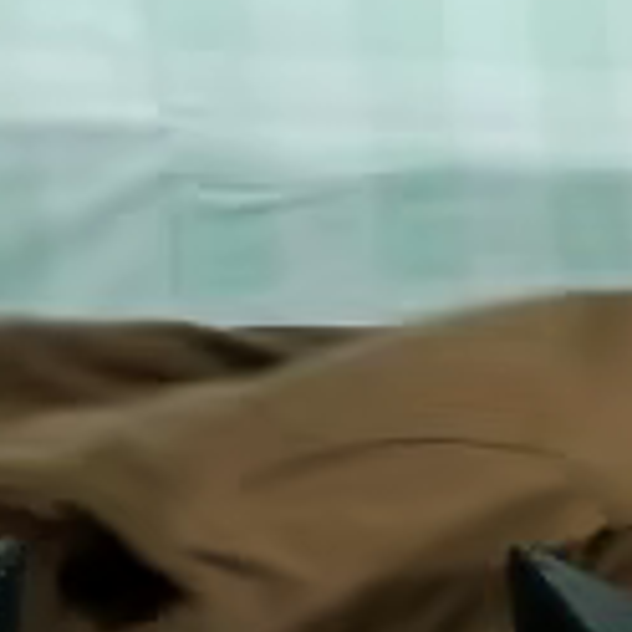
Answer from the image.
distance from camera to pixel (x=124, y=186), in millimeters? about 380 millimeters
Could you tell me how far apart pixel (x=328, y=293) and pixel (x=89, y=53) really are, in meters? about 0.108 meters
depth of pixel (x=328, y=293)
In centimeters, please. about 41.0 centimeters
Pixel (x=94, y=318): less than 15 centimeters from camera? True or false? false
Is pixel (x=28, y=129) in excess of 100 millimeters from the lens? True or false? true
